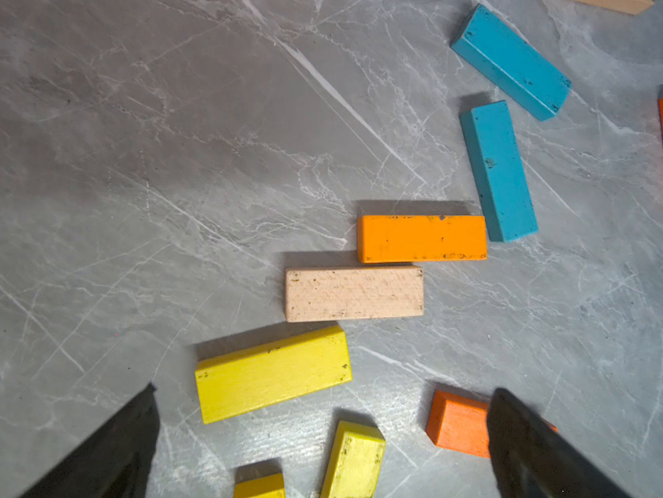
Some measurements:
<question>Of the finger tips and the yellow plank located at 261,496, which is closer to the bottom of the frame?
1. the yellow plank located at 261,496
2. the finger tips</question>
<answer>1.</answer>
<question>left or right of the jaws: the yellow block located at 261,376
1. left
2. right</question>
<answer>1.</answer>
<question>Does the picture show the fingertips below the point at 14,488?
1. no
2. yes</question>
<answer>1.</answer>
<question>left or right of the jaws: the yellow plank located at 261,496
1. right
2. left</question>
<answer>2.</answer>
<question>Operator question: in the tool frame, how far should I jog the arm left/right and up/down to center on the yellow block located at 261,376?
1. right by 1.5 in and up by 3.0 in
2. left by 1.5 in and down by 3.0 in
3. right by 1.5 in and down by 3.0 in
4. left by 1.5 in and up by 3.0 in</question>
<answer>2.</answer>
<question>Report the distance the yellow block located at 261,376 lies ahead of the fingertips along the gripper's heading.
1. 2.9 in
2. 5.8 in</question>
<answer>1.</answer>
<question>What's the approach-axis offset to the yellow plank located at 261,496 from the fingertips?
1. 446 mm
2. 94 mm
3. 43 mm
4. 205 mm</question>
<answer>3.</answer>
